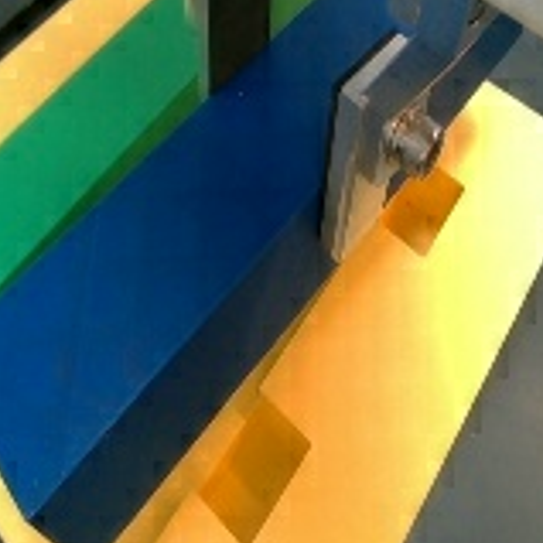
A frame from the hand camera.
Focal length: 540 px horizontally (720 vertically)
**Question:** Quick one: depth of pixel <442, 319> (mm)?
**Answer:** Somewhere near 195mm.

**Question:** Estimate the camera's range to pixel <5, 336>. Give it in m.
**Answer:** 0.107m, roughly.

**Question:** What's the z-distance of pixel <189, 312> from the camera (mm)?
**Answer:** Around 113mm.

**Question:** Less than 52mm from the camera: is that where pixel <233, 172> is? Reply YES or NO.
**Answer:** NO

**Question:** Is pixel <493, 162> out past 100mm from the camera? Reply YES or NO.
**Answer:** YES

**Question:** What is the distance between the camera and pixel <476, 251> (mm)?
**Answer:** Close to 206mm.

